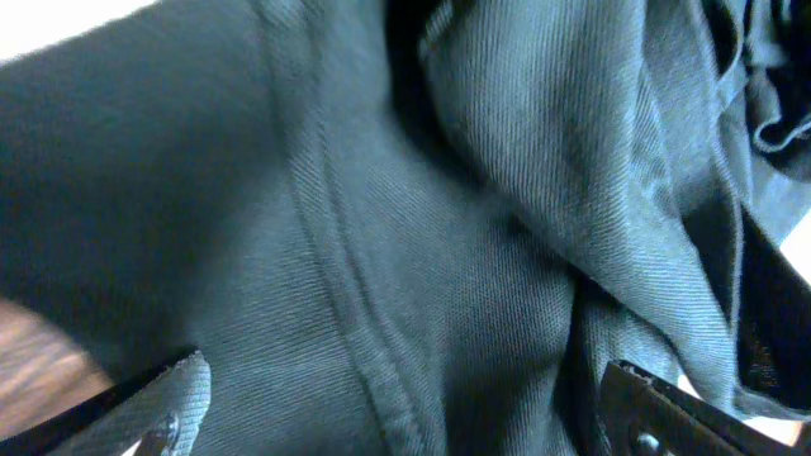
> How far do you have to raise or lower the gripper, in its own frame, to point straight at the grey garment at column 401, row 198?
3.0 cm up
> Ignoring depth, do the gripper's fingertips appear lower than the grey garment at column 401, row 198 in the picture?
Yes
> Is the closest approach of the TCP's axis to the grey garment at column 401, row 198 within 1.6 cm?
No
